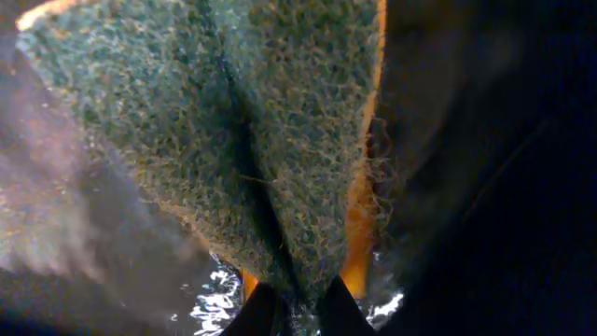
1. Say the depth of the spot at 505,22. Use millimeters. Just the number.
69
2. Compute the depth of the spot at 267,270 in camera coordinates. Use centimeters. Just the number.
7.6
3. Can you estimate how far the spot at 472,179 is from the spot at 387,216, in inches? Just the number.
1.0
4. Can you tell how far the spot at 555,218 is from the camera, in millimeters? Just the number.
72
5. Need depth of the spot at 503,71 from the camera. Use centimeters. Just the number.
7.3
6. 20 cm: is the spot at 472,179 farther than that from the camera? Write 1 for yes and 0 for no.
0
